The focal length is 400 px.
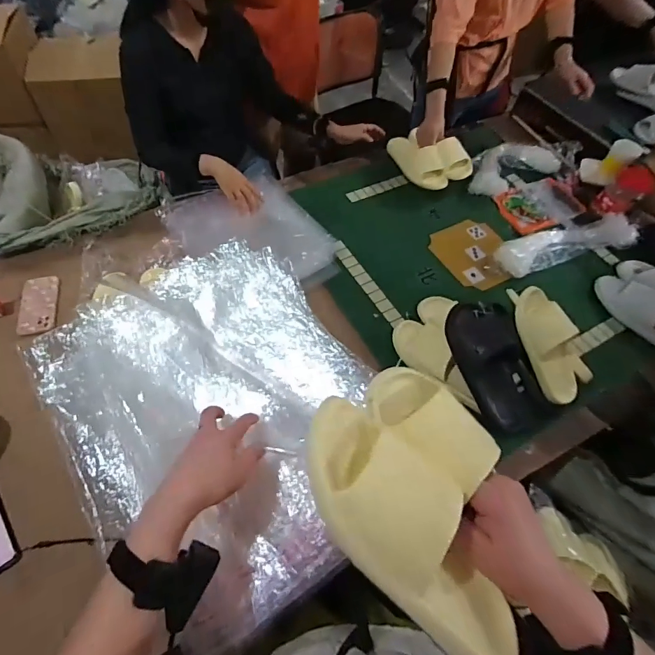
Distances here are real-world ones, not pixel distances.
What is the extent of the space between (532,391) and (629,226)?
72.1 cm

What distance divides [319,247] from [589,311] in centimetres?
77.1

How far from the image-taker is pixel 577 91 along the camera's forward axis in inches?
55.40

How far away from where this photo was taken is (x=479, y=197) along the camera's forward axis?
1332mm

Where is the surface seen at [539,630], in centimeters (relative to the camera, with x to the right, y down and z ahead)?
(17.5, 25.5, 37.5)

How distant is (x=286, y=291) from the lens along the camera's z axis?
655 millimetres

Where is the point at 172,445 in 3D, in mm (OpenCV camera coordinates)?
(-211, 157, 521)

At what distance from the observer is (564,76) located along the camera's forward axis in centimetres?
142.2

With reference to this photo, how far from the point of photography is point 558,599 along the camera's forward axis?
36.4cm

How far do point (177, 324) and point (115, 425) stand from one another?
172mm

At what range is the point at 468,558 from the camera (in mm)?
370

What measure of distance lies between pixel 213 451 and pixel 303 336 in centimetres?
23.7

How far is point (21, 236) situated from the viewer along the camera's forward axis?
99.1 cm

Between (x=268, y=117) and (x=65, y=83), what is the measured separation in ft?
4.749

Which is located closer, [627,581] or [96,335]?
[96,335]

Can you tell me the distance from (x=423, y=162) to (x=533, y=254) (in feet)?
1.429

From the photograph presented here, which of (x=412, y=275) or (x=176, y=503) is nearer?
(x=176, y=503)

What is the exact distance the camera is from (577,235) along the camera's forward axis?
50.05 inches

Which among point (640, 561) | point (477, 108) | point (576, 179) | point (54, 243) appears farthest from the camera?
point (477, 108)

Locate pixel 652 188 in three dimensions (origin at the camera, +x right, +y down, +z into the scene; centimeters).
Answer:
(102.3, -45.1, 135.5)

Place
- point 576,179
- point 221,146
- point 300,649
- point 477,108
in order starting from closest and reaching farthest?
point 300,649, point 221,146, point 576,179, point 477,108

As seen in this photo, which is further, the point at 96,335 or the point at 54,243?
the point at 54,243

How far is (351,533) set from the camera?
32.2 centimetres
